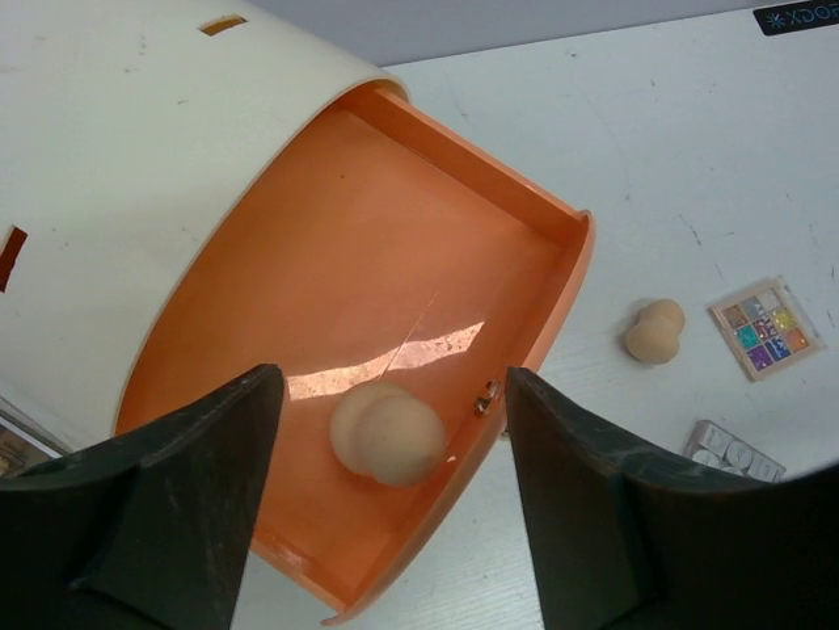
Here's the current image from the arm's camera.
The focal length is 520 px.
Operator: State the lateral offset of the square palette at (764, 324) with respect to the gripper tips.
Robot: 12.0 in to the right.
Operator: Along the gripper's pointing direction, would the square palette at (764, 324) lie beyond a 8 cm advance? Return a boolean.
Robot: True
